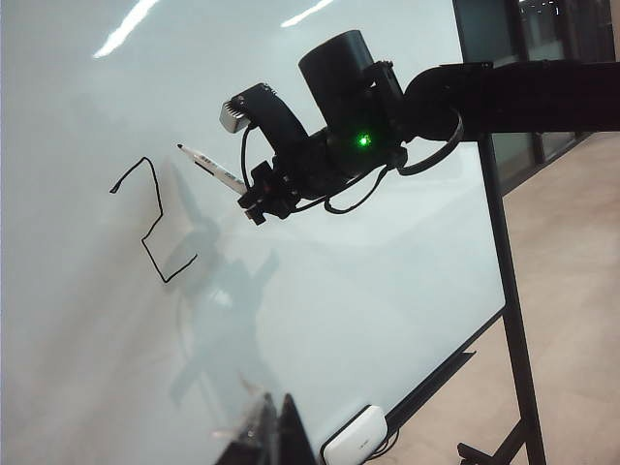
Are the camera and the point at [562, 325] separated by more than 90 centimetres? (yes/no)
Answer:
yes
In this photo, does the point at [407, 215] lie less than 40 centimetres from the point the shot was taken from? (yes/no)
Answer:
no
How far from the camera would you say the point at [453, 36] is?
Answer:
~86.9 centimetres
